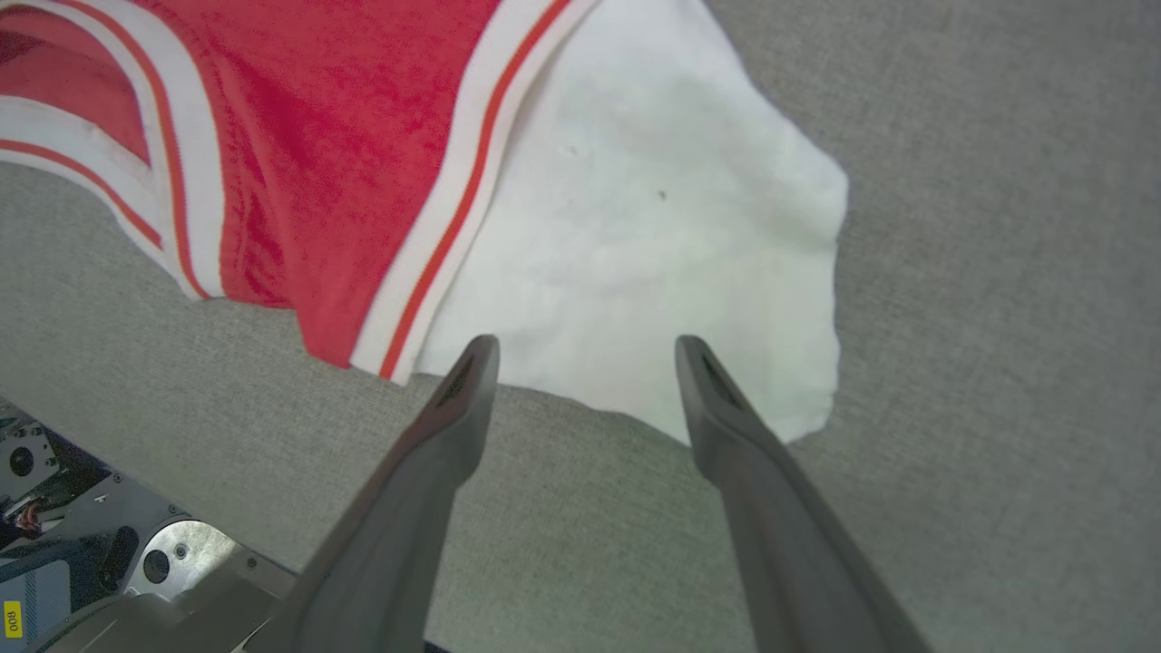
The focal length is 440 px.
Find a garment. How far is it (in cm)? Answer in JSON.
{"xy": [292, 143], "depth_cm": 13.0}
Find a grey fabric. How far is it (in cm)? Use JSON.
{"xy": [977, 102], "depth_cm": 13.0}
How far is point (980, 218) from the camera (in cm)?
12.9
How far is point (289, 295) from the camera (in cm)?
13.4
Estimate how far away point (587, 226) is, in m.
0.129
